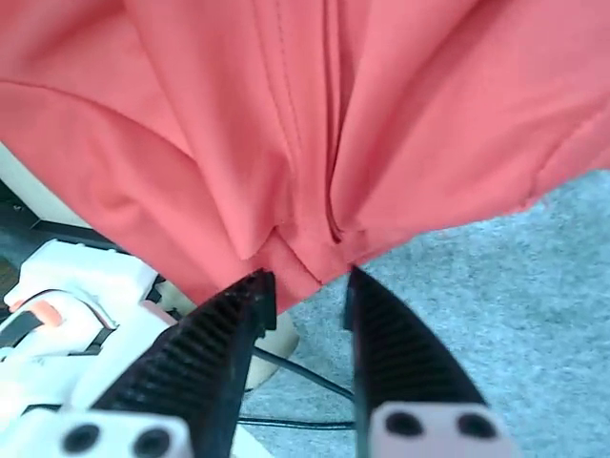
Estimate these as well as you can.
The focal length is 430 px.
Query: Which is nearer to the camera, would you say: pixel (279, 45) or pixel (64, 311)?
Result: Pixel (279, 45) is nearer the lens.
Query: Tell me the distance from the viewpoint to pixel (246, 172).
Result: Roughly 12.0 centimetres from the viewpoint.
Query: Tell me the distance from the camera to pixel (27, 326).
Result: I'd say 19.0 centimetres.
Query: Camera-to-pixel (183, 364) range?
Result: 9.3 centimetres from the camera.
Query: need distance pixel (183, 364) to pixel (246, 172)
Result: It's about 5.3 centimetres.
Query: For this image, determine the depth of pixel (373, 249).
Result: That's 12.9 centimetres.
